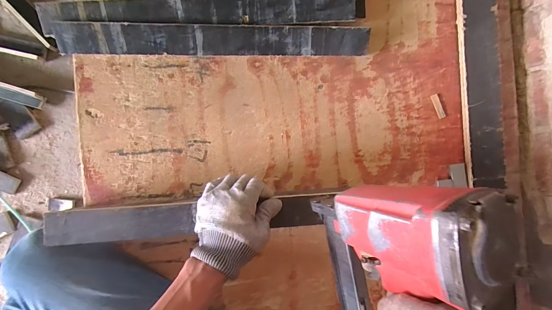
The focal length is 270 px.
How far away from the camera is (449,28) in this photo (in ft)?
1.640

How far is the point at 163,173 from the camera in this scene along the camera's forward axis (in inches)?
17.41

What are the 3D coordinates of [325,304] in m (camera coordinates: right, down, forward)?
(0.087, 0.259, 0.468)

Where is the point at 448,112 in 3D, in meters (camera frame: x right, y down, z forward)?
(0.318, -0.078, 0.498)

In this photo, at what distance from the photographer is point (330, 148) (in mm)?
474

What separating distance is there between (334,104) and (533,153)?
41.5 cm

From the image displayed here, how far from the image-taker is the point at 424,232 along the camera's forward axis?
21.1 cm

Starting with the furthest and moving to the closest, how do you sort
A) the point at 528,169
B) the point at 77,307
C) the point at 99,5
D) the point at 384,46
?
the point at 528,169 → the point at 384,46 → the point at 99,5 → the point at 77,307

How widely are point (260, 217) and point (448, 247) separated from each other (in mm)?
234

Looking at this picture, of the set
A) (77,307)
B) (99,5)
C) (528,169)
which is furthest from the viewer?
(528,169)

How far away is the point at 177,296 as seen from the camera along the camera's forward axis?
0.989ft

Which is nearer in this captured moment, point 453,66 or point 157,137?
point 157,137

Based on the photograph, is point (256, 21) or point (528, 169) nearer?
point (256, 21)

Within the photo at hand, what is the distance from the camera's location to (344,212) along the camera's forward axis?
31.0 cm

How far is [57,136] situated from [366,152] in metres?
1.083

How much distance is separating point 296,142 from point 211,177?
0.156 metres

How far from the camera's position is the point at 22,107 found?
0.925 metres

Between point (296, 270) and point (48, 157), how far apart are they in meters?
1.004

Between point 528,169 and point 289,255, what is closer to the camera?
point 289,255

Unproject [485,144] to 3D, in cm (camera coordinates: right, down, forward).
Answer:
(37.6, -1.9, 48.5)

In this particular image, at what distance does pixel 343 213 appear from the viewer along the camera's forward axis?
0.314 m

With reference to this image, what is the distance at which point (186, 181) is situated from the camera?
17.59 inches

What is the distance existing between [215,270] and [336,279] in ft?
0.652
